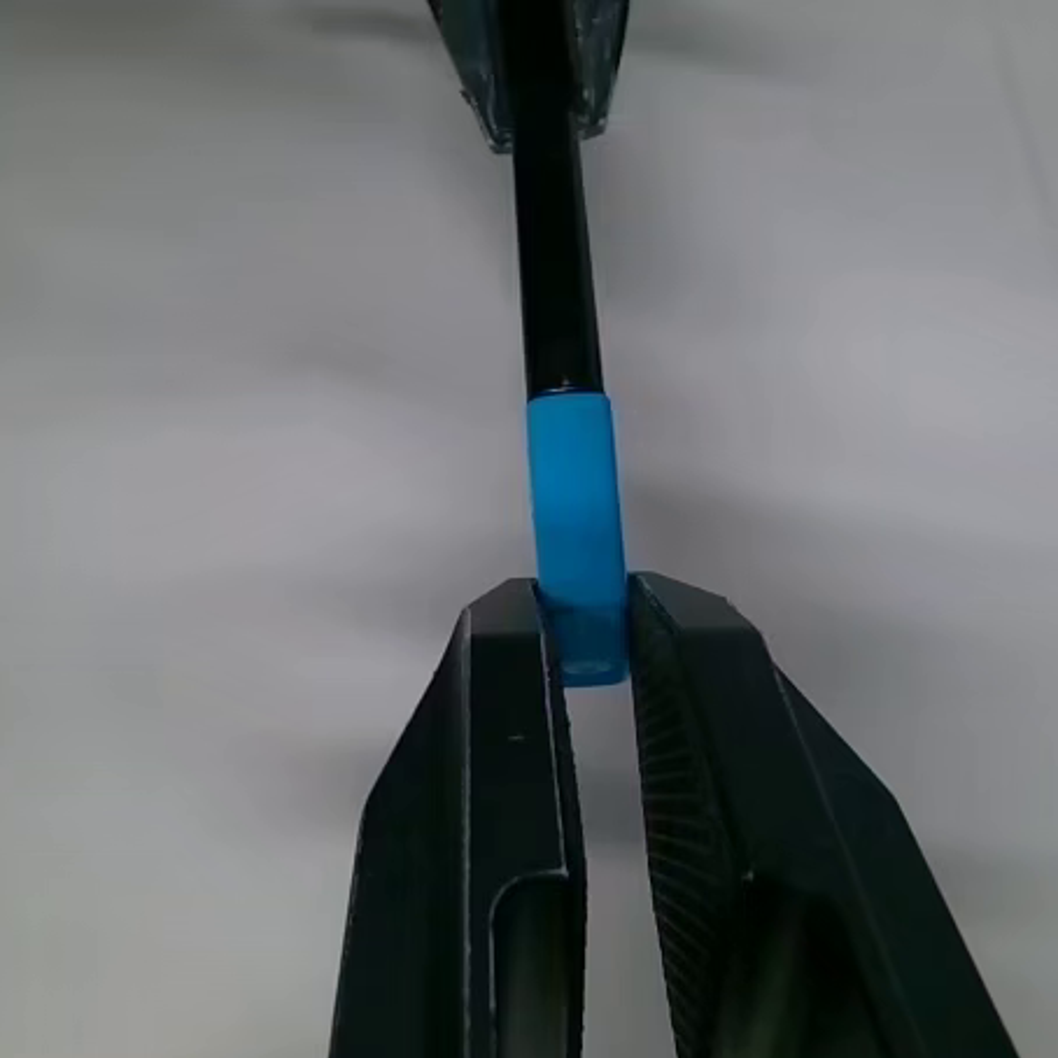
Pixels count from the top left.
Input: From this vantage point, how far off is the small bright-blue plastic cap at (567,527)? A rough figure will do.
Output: 10 centimeters.
